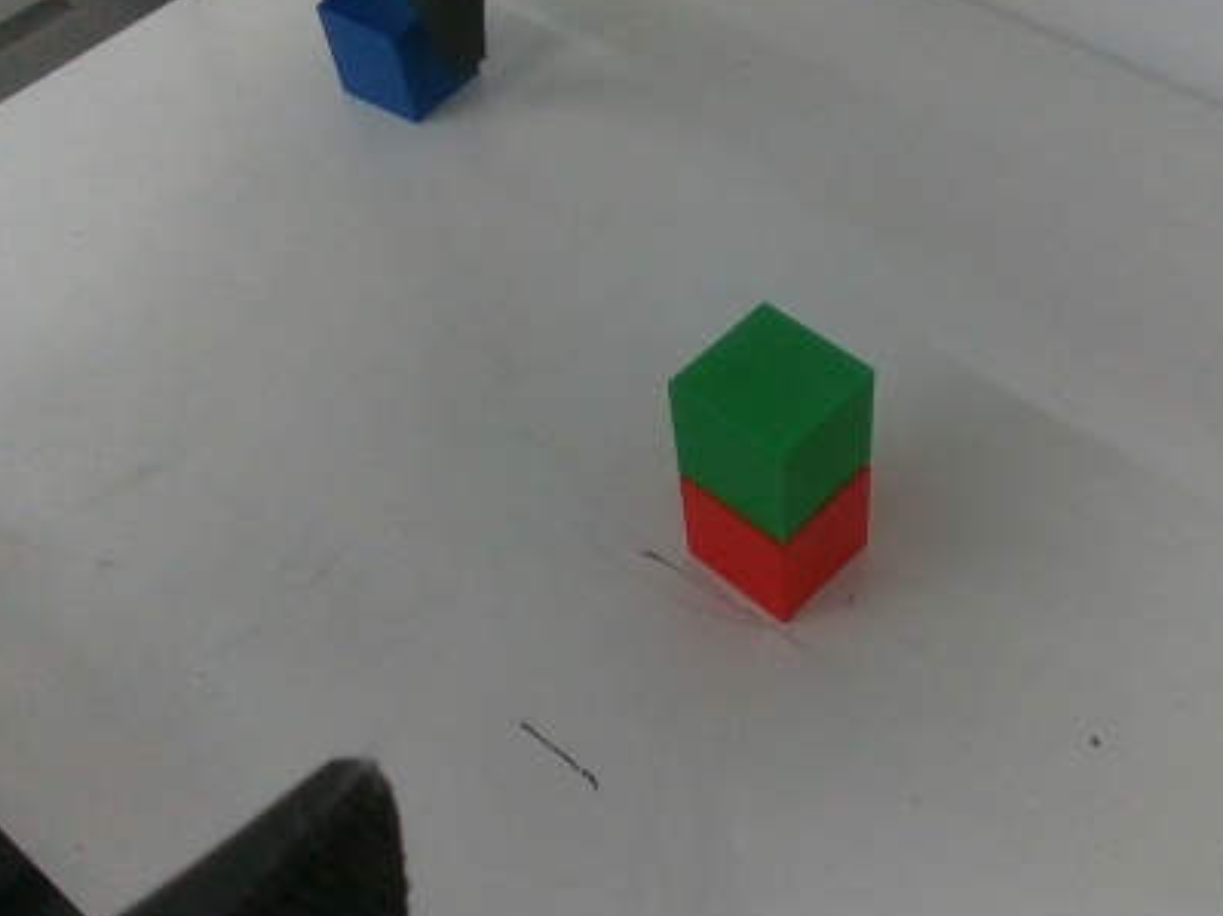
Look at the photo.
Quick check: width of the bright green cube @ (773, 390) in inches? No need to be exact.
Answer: 3 inches
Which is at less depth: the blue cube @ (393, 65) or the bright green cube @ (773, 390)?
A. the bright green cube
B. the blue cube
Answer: A.
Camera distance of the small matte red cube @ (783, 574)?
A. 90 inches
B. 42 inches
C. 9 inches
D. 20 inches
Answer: D.
